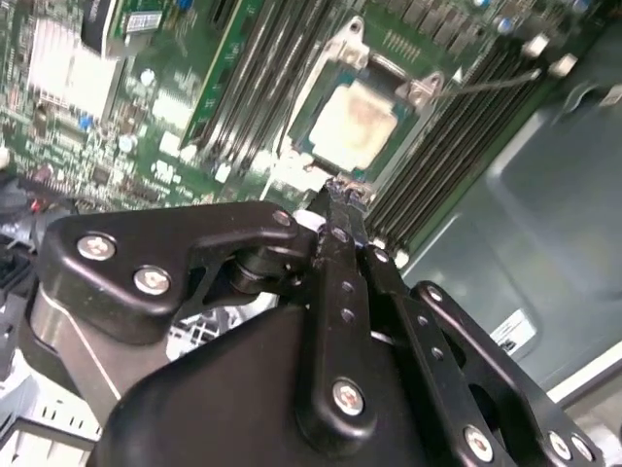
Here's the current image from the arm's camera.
From the camera, how far is the spot at (362,448)? -> 6.2 centimetres.
From the camera's point of view, which is nearer: the spot at (132,365) or the spot at (166,87)? -> The spot at (132,365).
Range to the spot at (266,137)? -> 24.3 centimetres.
Tell me how far into the scene the spot at (144,38) sits, measured from the camera. -> 18.8 centimetres.
Between the spot at (362,448) and the spot at (266,137), how far is it? -> 20.7 centimetres.
How far off is the spot at (445,98) from whoever took this picture? -> 22.9 centimetres.
Find the distance between the spot at (17,430) and the camera. -> 26.6 centimetres.
